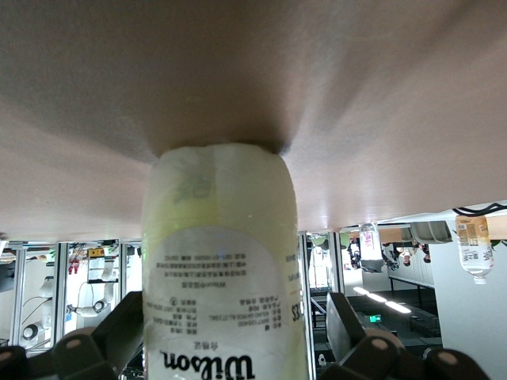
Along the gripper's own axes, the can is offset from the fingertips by 3 mm left, 42 mm up and 50 mm back.
